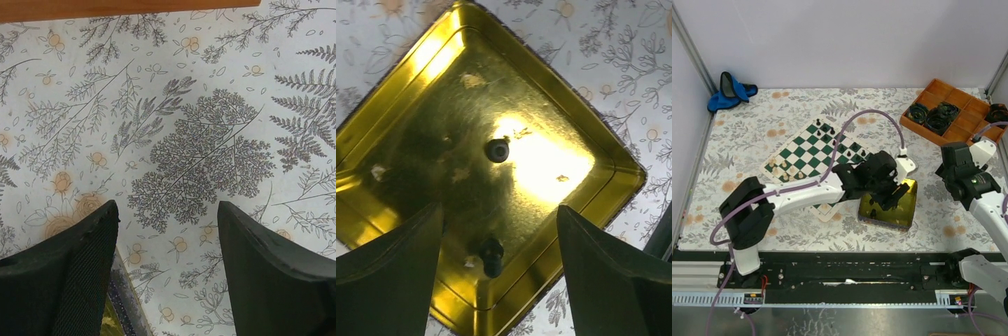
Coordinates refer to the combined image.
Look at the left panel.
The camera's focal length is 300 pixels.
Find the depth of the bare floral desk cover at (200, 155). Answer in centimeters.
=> 29.1 centimeters
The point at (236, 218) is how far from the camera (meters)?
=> 0.116 meters
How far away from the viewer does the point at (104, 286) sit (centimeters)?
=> 11.6 centimeters
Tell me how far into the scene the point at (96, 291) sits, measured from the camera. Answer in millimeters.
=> 106 millimeters
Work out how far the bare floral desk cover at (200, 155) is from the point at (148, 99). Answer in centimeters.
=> 7.5 centimeters
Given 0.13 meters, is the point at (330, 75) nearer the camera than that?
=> no
